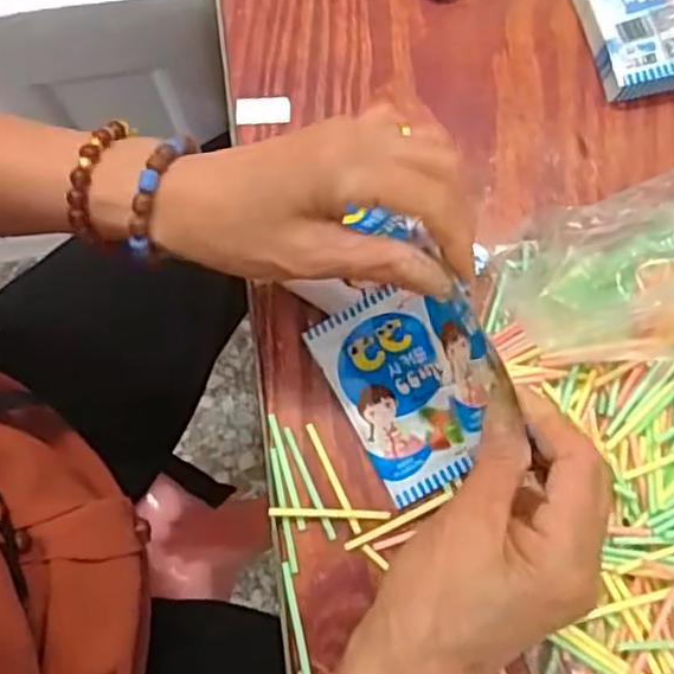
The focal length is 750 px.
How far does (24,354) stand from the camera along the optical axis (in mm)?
574

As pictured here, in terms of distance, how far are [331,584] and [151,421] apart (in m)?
0.262

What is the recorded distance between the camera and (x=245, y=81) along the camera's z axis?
0.460 metres

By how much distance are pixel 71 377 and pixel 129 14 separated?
0.897 feet

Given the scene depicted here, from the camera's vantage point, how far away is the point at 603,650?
0.363m

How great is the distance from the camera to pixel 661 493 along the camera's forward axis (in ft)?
1.203

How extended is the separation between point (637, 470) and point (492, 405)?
11.5cm

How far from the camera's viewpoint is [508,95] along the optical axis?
0.449 meters

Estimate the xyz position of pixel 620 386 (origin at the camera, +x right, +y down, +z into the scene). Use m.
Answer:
(0.150, 0.026, 0.390)

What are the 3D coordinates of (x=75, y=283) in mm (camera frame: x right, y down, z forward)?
(-206, -43, 598)

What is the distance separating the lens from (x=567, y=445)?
0.282 meters

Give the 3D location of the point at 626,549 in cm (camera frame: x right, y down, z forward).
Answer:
(14.1, 10.3, 36.4)

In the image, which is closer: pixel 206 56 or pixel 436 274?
pixel 436 274

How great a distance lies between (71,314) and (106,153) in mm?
313

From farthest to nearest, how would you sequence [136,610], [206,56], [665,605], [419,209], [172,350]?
[172,350] → [206,56] → [136,610] → [665,605] → [419,209]

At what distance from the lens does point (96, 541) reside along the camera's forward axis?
1.355 ft

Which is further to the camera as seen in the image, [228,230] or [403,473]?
[403,473]

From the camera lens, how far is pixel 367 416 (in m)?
0.399

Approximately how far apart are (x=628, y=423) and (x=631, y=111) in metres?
0.197

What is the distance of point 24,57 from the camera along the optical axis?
0.512 m

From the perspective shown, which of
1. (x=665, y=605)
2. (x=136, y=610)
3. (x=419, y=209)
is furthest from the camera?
(x=136, y=610)

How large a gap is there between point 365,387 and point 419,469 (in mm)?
51

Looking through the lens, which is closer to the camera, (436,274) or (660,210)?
(436,274)
